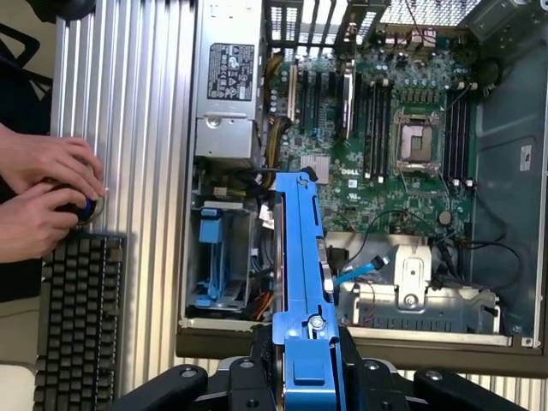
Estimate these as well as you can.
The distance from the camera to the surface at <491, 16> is 16.8 inches.
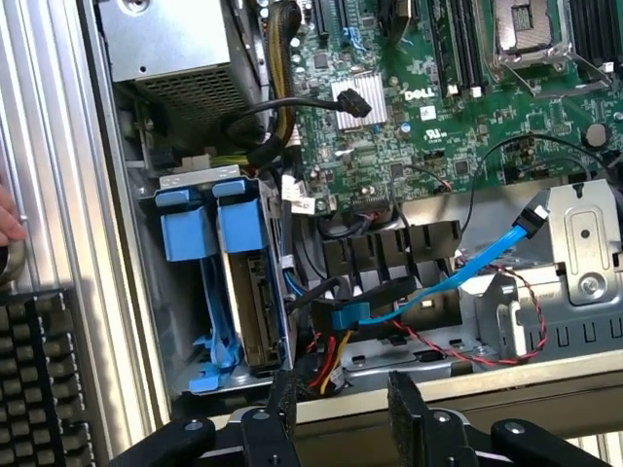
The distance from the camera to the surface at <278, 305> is 8.7 inches.
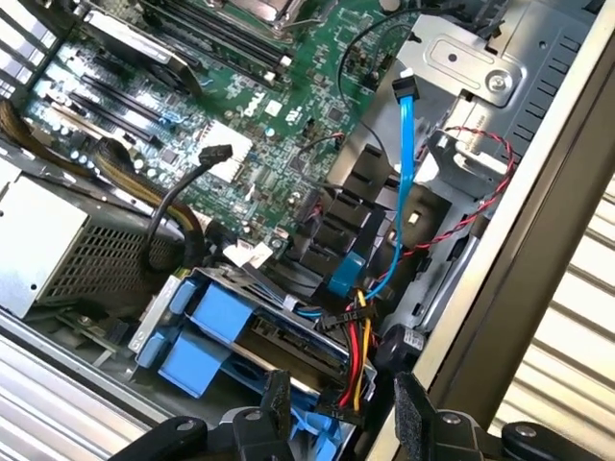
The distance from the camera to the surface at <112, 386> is 7.3 inches.
